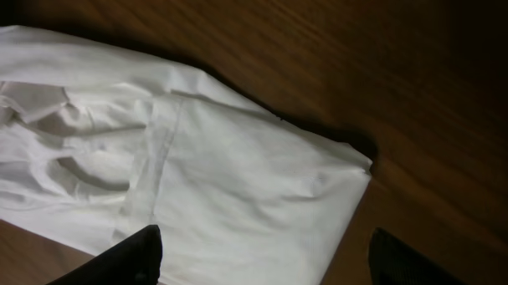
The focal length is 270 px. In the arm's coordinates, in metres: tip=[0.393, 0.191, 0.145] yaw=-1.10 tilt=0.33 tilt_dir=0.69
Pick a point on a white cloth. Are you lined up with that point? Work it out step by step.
White cloth: pixel (138, 147)
Going straight down, the gripper lands at: (278, 170)
Gap right in the picture ≈ -0.132 m
Gap up in the picture ≈ 0.019 m
Picture right, in the arm's axes = (cos(yaw), sin(yaw)) = (cos(-1.10), sin(-1.10)) = (0.454, -0.891)
Picture up, in the arm's axes = (-sin(yaw), cos(yaw)) = (0.891, 0.454)
Move = gap right * picture right + gap up * picture up = -0.132 * (0.454, -0.891) + 0.019 * (0.891, 0.454) = (-0.043, 0.126) m
Target = tip + move = (0.393, 0.191) + (-0.043, 0.126) = (0.350, 0.317) m
Length of the move = sqrt((-0.043)^2 + 0.126^2) = 0.133 m
Lined up (within 0.02 m)? 0.133 >= 0.02, so no
